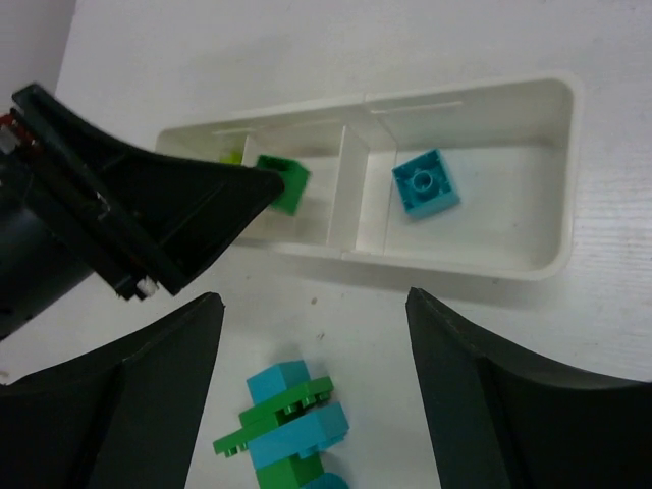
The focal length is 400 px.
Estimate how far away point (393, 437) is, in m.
0.256
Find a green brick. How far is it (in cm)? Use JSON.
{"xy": [292, 473], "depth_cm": 25.5}
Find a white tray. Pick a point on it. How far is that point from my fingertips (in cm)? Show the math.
Where the fingertips would meet: at (313, 299), depth ≈ 14.9 cm
White tray: at (503, 132), depth ≈ 23.7 cm
Ahead = object depth - fingertip depth = 23.7 - 14.9 = 8.8 cm
Right of the fingertips ≈ 10.9 cm
Down from the fingertips ≈ -8.7 cm
Total distance = √(ahead² + right² + down²) = √(8.8² + 10.9² + (-8.7)²) = 16.5 cm
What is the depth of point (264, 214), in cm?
33.2
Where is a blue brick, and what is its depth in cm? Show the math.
Location: (424, 182)
Edge pixels: (413, 159), (436, 212)
Size in pixels = √((436 - 413)² + (212 - 159)²) = 58 px
Physical size ≈ 3.6 cm
Distance from the camera = focal length × physical size / size in pixels = 400 × 3.6 / 58 = 24.8 cm
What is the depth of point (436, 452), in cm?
11.5
